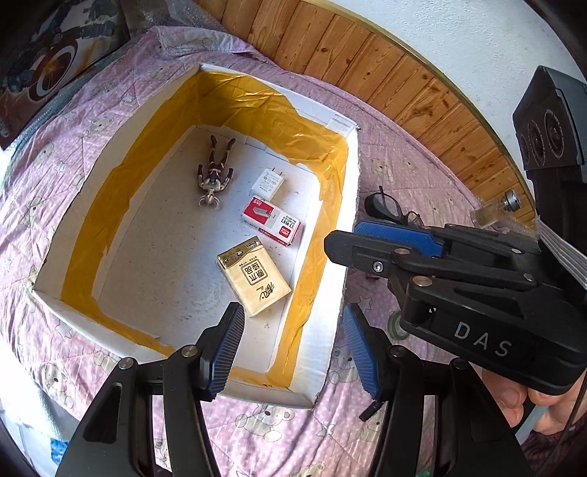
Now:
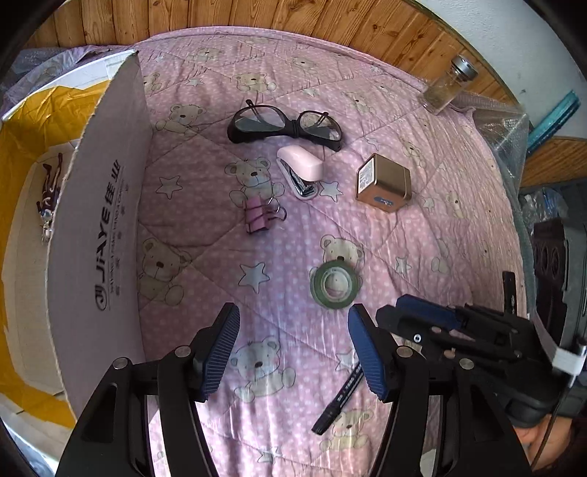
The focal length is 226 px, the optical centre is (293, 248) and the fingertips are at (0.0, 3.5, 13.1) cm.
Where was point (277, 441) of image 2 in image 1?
[336, 419]
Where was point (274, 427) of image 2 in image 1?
[340, 407]
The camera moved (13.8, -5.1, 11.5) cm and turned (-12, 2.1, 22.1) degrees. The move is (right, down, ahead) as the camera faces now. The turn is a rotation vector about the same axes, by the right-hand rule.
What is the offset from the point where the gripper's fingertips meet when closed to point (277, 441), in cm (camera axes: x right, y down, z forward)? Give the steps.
Same point in image 1: (336, 419)
Lens distortion: too large to triangulate
Estimated depth ~ 16.4 cm
Right of the camera ~ -1.6 cm
Down from the camera ~ 19.4 cm
Offset = (right, down, depth) - fingertips = (-1.6, 19.4, 16.4) - (0.0, 3.5, 13.1) = (-1.6, 15.9, 3.3) cm
Between the fingers? no
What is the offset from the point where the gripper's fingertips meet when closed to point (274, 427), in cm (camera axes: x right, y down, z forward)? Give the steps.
Same point in image 1: (340, 407)
Lens distortion: too large to triangulate
Estimated depth ~ 16.9 cm
Right of the camera ~ -1.9 cm
Down from the camera ~ 17.5 cm
Offset = (right, down, depth) - fingertips = (-1.9, 17.5, 16.9) - (0.0, 3.5, 13.1) = (-1.9, 14.0, 3.8) cm
Between the fingers? no
